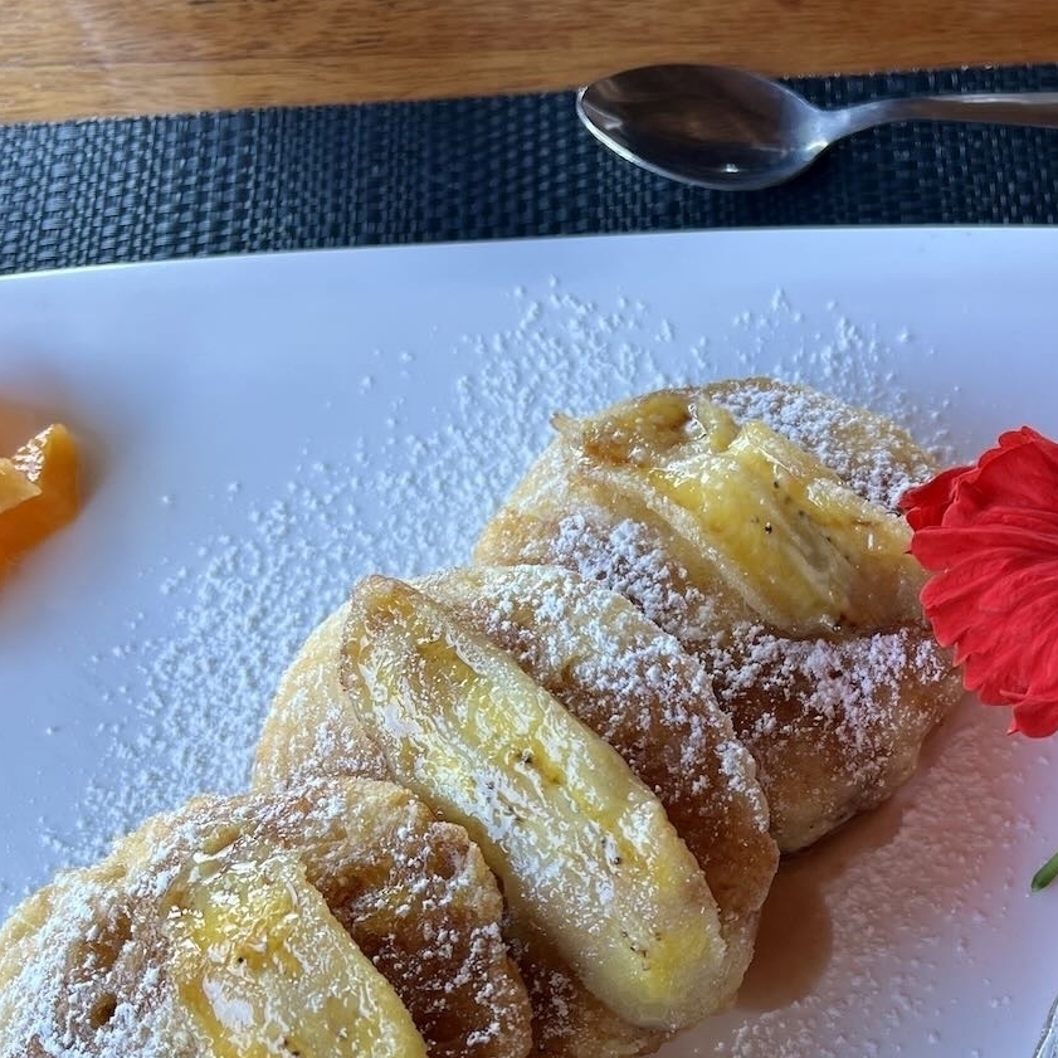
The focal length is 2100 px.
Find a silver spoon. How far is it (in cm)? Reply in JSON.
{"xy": [794, 132], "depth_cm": 41.7}
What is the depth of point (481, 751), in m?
0.29
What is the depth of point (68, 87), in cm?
42.9
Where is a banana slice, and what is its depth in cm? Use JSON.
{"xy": [539, 803], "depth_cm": 28.8}
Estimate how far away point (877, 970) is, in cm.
32.6
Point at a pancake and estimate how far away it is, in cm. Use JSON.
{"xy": [224, 1052], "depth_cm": 27.8}
